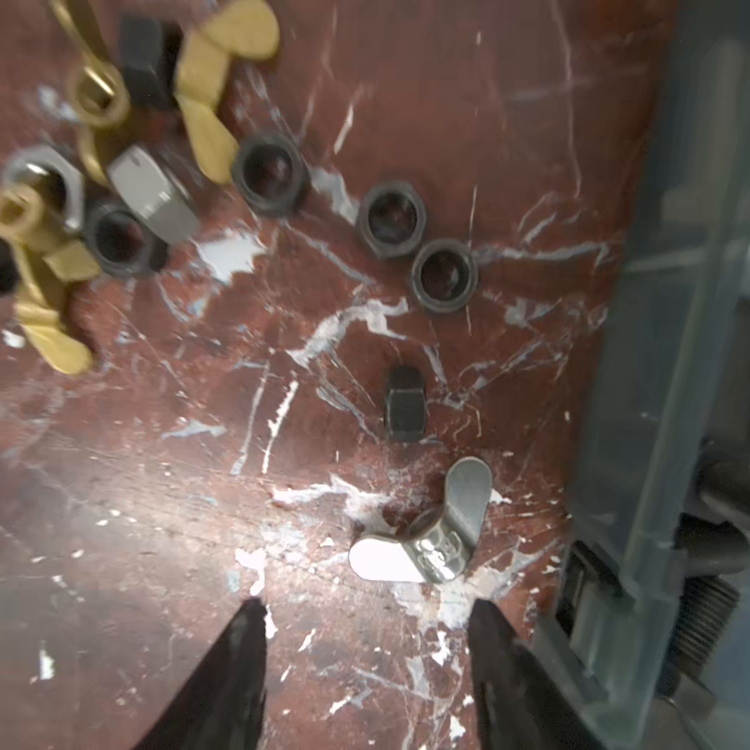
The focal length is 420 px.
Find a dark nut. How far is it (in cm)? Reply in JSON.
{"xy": [392, 214], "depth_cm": 13.7}
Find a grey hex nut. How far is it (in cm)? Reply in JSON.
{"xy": [150, 191], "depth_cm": 11.4}
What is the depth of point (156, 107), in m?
0.123
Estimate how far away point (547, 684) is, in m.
0.069
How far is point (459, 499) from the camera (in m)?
0.139
